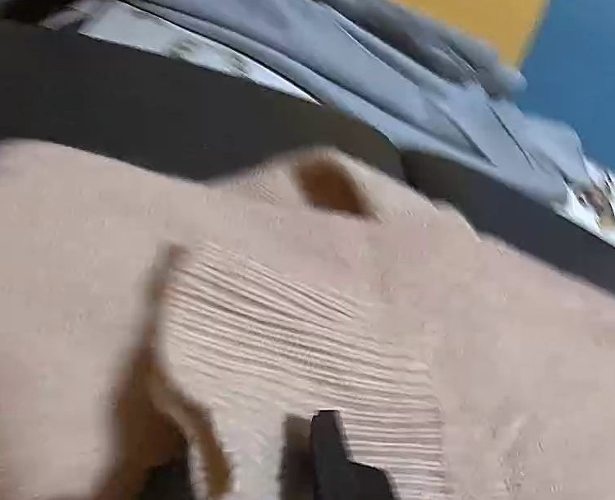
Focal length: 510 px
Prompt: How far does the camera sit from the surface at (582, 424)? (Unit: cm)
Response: 16.6 cm

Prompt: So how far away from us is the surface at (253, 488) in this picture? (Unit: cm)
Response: 9.2 cm

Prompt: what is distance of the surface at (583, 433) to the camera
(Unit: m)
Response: 0.163 m

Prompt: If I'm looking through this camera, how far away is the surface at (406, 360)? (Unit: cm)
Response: 14.1 cm

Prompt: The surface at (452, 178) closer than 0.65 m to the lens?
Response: Yes

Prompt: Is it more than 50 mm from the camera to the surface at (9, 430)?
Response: Yes

